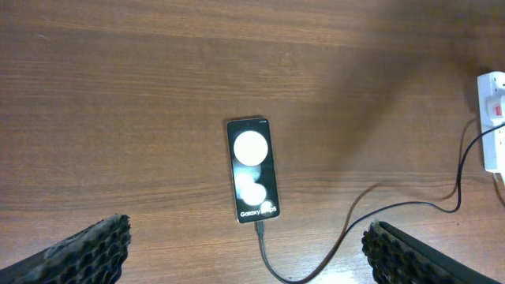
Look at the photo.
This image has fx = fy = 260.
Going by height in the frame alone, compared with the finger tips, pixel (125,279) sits lower.
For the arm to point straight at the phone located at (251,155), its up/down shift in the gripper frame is 13.0 centimeters down.
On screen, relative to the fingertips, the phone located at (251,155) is higher.
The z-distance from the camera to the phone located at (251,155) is 41.9 centimeters.
